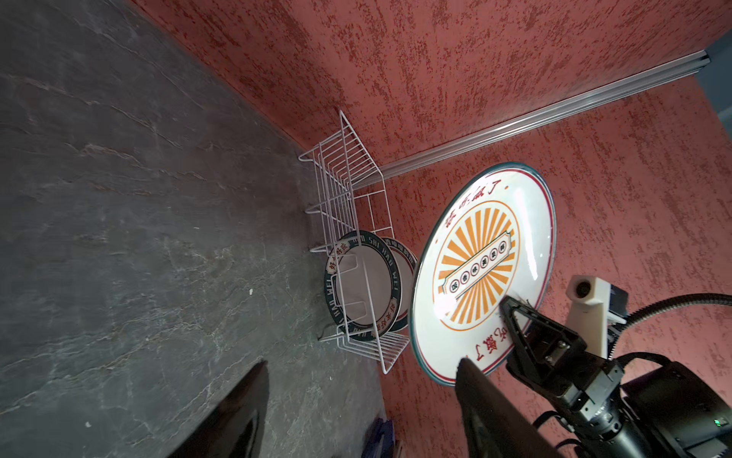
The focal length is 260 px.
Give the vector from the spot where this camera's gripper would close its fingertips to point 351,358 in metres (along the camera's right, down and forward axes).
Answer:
(-0.025, 0.215, 0.466)

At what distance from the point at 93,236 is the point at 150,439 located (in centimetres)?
14.9

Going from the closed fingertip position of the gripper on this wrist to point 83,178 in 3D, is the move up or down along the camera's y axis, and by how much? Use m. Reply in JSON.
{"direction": "up", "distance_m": 0.086}

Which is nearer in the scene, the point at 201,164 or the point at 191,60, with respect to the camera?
the point at 201,164

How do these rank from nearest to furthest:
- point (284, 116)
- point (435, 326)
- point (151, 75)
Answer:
point (435, 326) < point (151, 75) < point (284, 116)

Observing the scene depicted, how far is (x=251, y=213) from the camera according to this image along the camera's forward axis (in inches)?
14.39

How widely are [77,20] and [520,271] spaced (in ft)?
1.554

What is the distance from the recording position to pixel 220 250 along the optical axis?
0.979 feet

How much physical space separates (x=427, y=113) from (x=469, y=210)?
0.452 meters

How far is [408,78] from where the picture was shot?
1.563 ft

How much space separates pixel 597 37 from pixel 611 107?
0.304m

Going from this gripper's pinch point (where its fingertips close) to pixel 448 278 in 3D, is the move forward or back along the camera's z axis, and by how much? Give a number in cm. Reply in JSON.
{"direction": "forward", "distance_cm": 13.7}

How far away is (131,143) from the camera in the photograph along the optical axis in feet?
0.766

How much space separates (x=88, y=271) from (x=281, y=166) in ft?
1.056

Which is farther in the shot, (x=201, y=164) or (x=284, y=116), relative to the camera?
(x=284, y=116)

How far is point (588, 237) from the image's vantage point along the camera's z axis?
661mm

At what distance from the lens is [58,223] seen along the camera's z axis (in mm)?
176

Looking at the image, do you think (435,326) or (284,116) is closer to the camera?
(435,326)

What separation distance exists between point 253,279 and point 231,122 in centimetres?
21.2

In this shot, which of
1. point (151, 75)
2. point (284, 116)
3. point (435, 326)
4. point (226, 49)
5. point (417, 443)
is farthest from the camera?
point (417, 443)

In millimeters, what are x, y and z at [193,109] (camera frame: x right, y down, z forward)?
(-204, -133, 310)

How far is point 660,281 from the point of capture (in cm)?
60.6

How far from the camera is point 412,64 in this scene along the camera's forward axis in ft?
1.464

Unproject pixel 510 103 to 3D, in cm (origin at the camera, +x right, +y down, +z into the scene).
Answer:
(36.7, -28.9, 64.2)

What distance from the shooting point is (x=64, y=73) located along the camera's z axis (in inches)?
7.81

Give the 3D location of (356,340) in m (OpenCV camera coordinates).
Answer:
(-0.013, 0.203, 0.495)

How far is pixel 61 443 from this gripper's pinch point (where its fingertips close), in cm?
20.2
